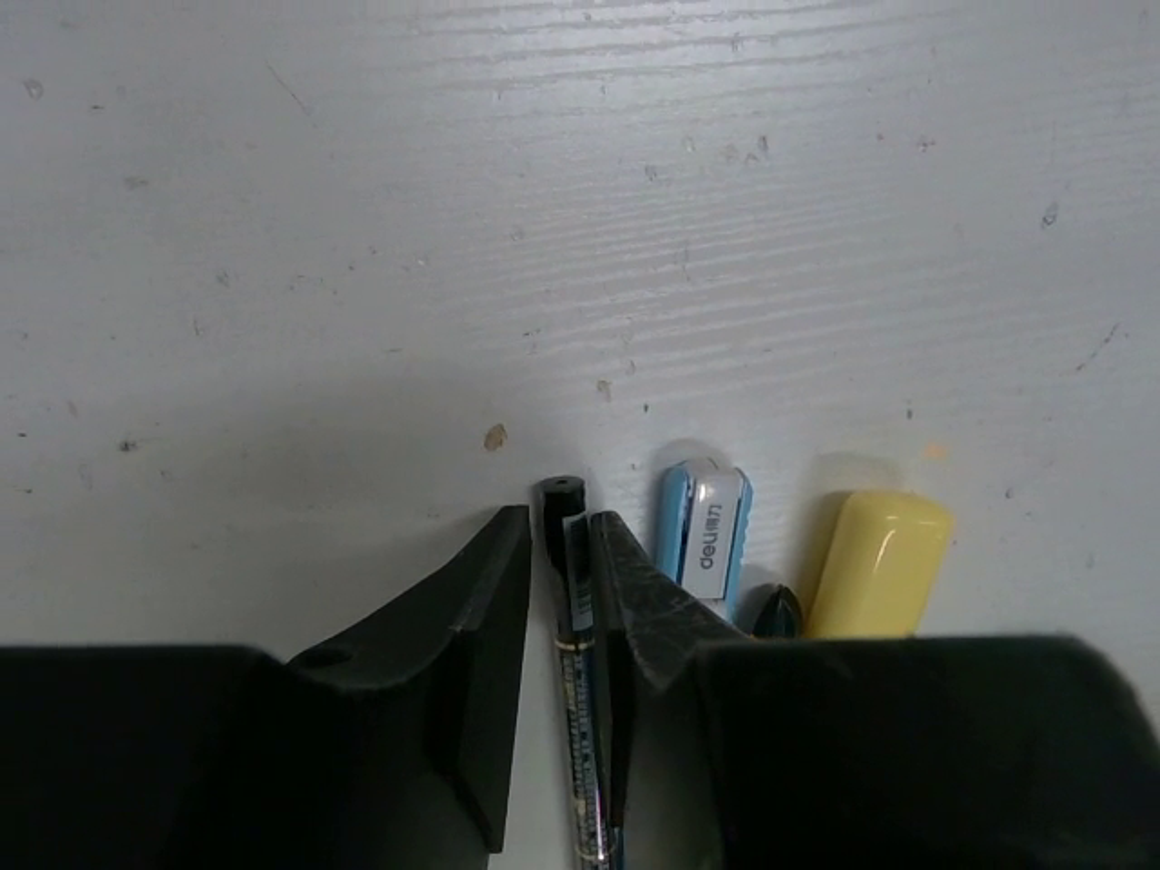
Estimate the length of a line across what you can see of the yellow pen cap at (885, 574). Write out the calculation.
True size ≈ 2.4 cm
Edge pixels: (827, 553), (930, 590)
Size in pixels = sqrt((930 - 827)^2 + (590 - 553)^2) = 109 px
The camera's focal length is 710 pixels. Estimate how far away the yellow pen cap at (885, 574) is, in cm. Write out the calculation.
Depth = focal length * true size / size in pixels = 710 * 2.4 / 109 = 15.6 cm
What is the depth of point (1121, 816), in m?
0.03
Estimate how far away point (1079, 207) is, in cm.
15.4
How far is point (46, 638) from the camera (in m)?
0.14
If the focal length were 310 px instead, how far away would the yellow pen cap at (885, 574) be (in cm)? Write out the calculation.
Depth = focal length * true size / size in pixels = 310 * 2.4 / 109 = 6.8 cm
